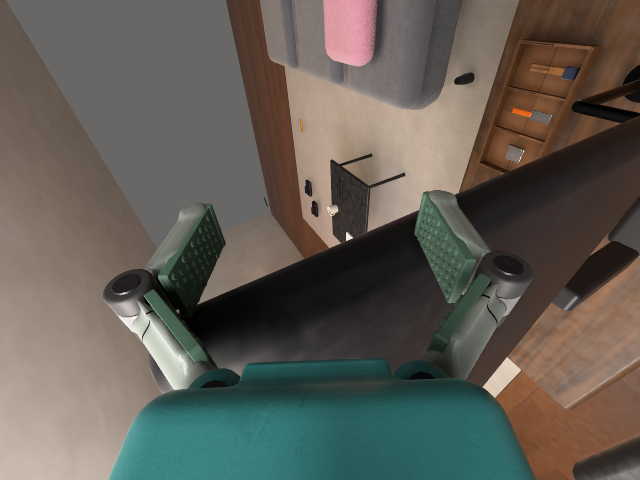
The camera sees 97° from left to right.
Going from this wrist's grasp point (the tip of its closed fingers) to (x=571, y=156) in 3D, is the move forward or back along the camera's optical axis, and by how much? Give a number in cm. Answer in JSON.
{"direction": "forward", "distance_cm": 5.2}

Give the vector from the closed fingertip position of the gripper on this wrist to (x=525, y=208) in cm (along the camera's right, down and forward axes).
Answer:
(12.0, -0.7, 2.7)

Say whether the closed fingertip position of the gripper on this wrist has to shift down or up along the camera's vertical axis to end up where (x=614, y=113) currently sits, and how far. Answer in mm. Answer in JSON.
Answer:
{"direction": "up", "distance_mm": 194}

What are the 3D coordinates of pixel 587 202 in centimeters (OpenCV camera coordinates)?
(19.8, -2.8, 21.0)

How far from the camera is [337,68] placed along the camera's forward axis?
190.5 centimetres

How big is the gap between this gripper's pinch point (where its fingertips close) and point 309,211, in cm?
498.6

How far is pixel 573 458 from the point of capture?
203.9cm

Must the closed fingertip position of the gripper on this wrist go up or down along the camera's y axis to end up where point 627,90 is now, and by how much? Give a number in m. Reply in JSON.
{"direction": "up", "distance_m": 0.274}

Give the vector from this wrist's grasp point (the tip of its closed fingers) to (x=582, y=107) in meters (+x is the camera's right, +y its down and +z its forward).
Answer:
(0.456, -0.218, 0.354)

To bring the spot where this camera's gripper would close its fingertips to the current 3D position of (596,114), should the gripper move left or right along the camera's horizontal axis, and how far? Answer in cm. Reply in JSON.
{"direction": "right", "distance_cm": 46.8}

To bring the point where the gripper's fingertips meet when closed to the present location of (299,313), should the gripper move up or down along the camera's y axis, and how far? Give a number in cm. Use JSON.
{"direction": "down", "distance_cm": 4.1}

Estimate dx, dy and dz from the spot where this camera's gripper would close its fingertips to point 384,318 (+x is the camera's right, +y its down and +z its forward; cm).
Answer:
(3.6, 5.3, 1.3)

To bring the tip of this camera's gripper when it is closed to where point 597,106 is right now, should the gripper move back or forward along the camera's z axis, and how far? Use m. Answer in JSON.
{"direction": "forward", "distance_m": 0.339}

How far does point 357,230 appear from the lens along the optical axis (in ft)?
8.95

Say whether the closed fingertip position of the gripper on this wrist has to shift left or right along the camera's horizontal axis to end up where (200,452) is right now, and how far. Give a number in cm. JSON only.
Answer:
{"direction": "left", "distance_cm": 1.8}

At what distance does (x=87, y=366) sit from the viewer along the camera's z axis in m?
2.36

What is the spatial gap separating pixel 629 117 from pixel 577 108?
0.07m

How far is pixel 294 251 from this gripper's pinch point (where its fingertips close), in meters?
6.72
